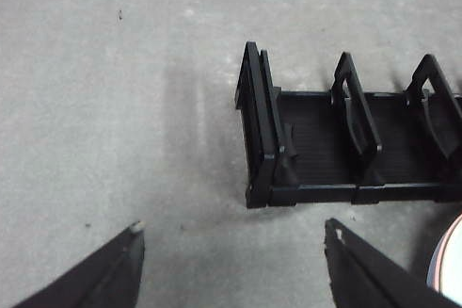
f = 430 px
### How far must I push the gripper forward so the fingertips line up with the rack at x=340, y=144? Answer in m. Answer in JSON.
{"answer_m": 0.270}

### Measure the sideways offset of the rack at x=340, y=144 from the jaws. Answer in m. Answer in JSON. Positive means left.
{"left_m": -0.098}

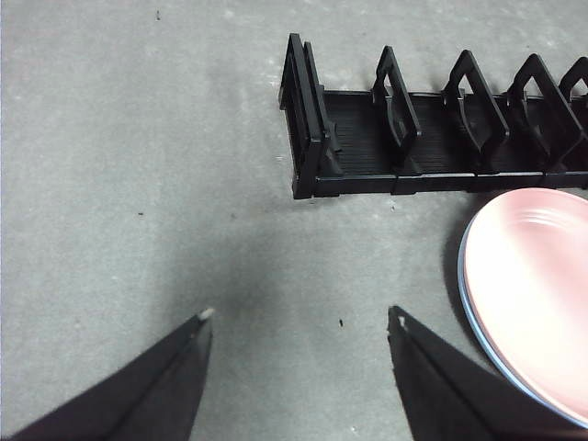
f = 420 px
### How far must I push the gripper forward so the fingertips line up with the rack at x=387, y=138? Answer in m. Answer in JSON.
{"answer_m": 0.308}

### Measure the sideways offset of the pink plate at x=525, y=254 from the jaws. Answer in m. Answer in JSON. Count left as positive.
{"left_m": -0.204}

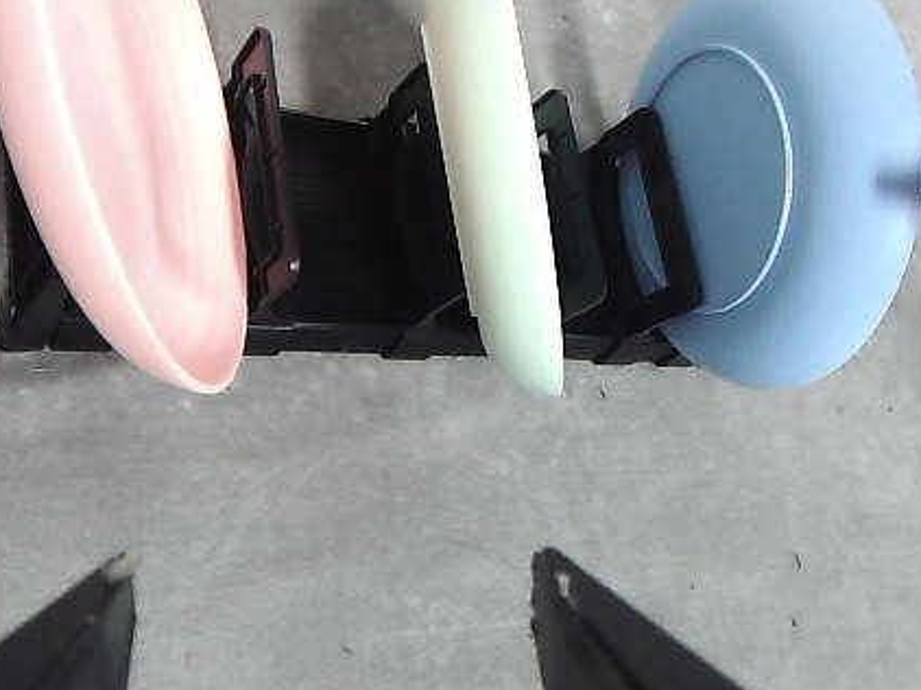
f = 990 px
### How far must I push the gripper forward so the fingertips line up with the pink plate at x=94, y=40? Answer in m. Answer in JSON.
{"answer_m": 0.249}

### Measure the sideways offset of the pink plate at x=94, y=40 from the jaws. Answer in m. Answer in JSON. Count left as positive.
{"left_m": 0.084}

